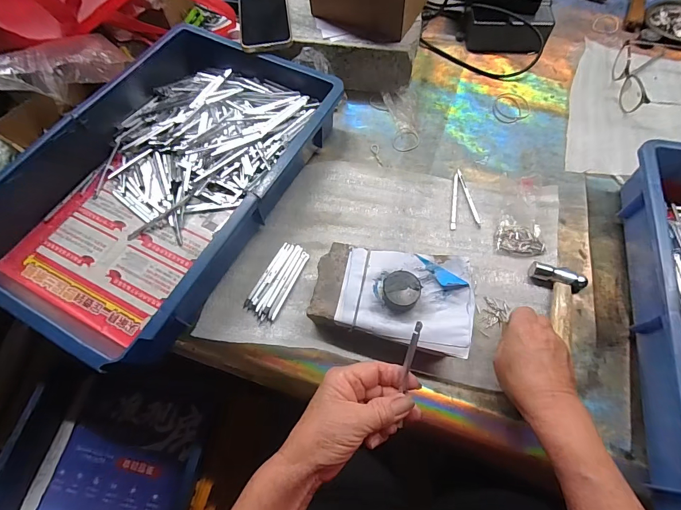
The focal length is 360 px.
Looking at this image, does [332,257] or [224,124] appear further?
[224,124]

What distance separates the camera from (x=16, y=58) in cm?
43.2

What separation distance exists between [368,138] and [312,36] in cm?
16.2

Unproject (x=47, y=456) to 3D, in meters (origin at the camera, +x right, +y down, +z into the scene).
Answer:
(-0.462, 0.319, 0.602)

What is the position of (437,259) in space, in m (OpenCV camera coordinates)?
(0.108, 0.005, 0.396)

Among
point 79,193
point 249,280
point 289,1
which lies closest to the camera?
point 249,280

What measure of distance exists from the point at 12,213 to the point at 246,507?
0.431 metres

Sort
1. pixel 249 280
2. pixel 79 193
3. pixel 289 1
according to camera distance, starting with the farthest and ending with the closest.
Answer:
1. pixel 289 1
2. pixel 79 193
3. pixel 249 280

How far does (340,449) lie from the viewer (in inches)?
11.03

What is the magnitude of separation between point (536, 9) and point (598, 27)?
143mm

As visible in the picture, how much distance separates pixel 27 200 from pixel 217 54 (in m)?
0.313

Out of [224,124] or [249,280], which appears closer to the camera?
[249,280]

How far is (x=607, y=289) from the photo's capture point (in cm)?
41.3

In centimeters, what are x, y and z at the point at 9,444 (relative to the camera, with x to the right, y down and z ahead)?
(-48.1, 27.5, 55.4)

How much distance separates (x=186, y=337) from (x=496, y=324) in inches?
13.58

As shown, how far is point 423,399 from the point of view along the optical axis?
0.381 m

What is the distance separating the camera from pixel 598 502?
10.42 inches

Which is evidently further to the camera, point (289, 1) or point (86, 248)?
point (289, 1)

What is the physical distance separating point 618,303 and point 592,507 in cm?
23.6

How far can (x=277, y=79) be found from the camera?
0.518 metres

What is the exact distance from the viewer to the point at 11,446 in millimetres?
556

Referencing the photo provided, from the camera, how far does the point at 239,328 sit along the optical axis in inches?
16.26

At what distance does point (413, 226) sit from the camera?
18.22 inches
